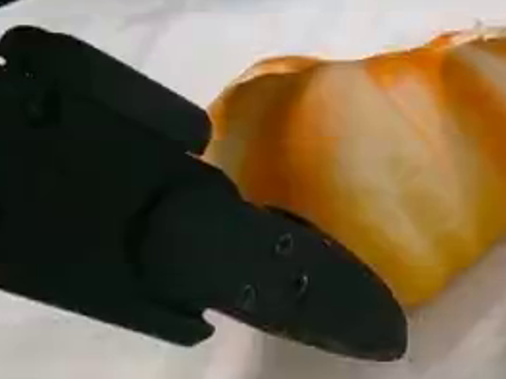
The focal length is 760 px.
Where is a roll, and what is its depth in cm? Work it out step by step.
Pixel: (404, 158)
Endpoints: (379, 55), (414, 306)
Span in the image = sqrt((414 - 379)**2 + (306 - 55)**2) = 253 px
Real span ~ 5.8 cm
Depth = focal length * real span / span in the image = 760 * 5.8 / 253 = 17.4 cm
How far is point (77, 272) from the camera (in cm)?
9.1
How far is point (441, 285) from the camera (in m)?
0.17
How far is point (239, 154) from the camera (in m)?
0.17
